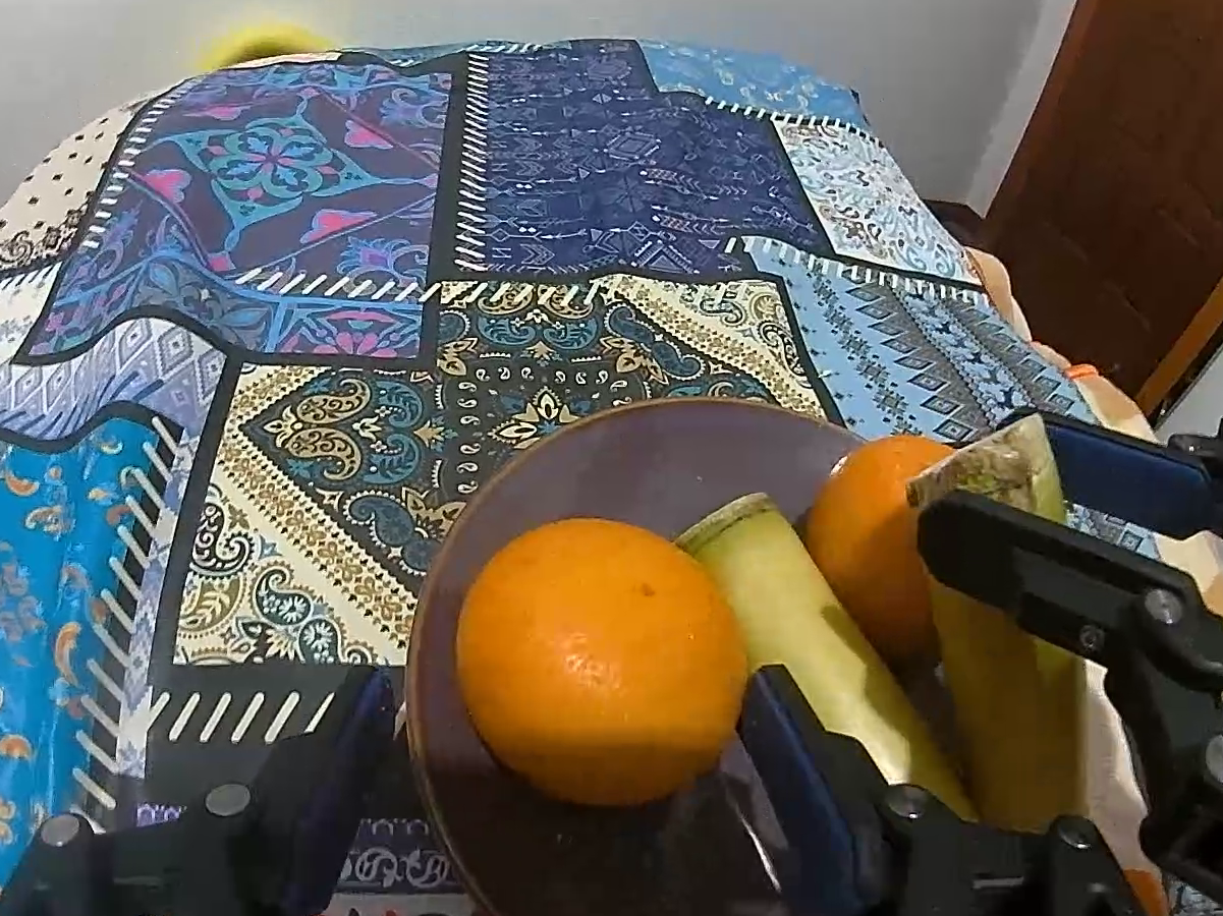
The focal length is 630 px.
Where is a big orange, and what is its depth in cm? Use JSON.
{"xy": [601, 654], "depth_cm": 10.7}
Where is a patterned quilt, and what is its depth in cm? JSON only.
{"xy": [160, 466], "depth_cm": 16.5}
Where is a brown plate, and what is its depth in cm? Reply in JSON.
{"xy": [658, 911], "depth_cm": 12.0}
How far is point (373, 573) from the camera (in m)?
0.169
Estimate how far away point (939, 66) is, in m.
1.162
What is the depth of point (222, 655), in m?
0.148
